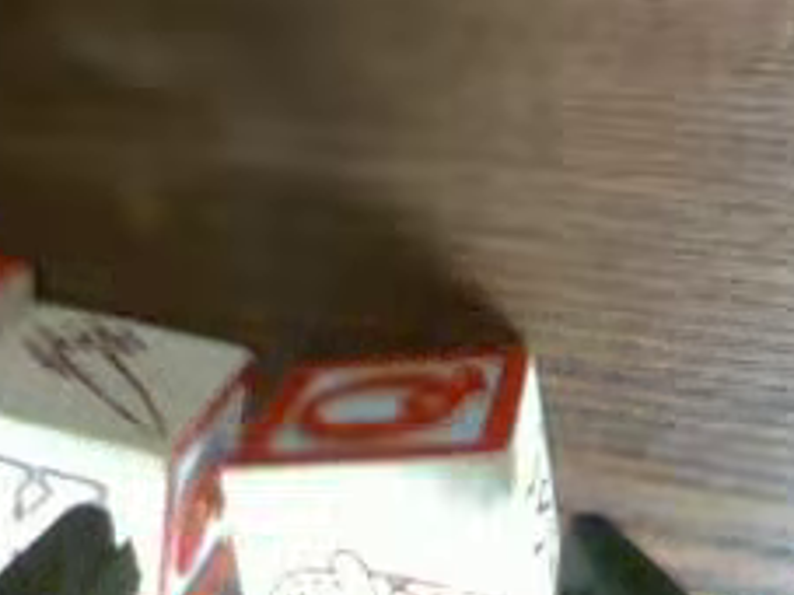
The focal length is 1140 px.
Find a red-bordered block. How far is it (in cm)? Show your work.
Pixel: (403, 404)
Endpoints: (261, 417), (519, 398)
Size in the image = √((519 - 261)² + (417 - 398)²) = 259 px
True size ≈ 2.8 cm
Distance = focal length × true size / size in the image = 1140 × 2.8 / 259 = 12.3 cm
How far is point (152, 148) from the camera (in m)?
0.139
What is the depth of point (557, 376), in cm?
13.3
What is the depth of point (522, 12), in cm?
12.6
